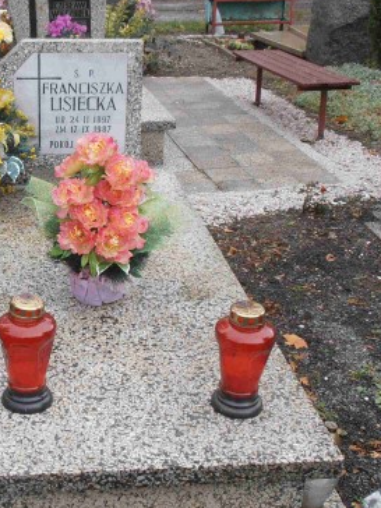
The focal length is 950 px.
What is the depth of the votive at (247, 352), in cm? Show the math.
Opposite edges: (247, 299), (241, 419)
True size ~ 27.0 cm
Apparent size = sqrt((247 - 241)**2 + (419 - 299)**2) = 120 px
Depth = focal length * true size / apparent size = 950 * 27.0 / 120 = 213.8 cm
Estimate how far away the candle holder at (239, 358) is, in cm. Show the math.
Opposite edges: (247, 299), (240, 419)
True size ~ 27.0 cm
Apparent size = sqrt((247 - 240)**2 + (419 - 299)**2) = 120 px
Depth = focal length * true size / apparent size = 950 * 27.0 / 120 = 213.8 cm
